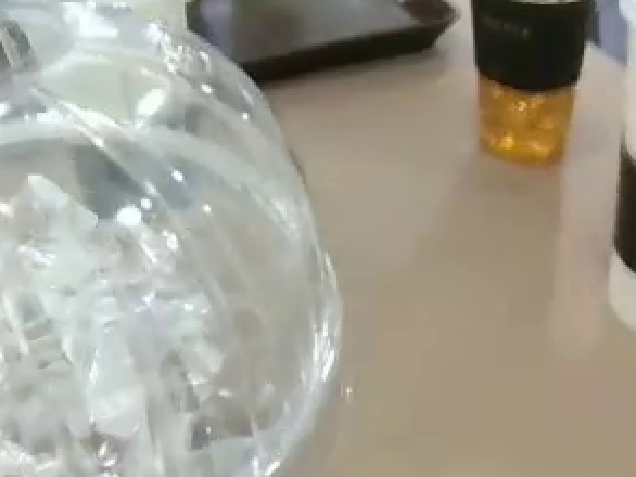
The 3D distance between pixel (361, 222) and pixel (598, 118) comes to 20.6 cm.
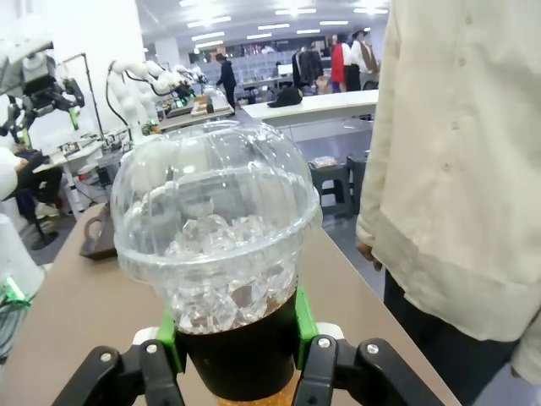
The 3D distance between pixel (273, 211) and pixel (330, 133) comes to 483.1 cm.
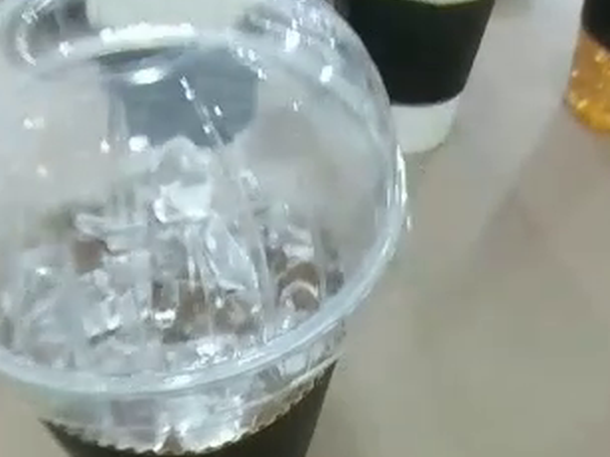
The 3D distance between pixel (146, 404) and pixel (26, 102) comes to 5.2 cm.
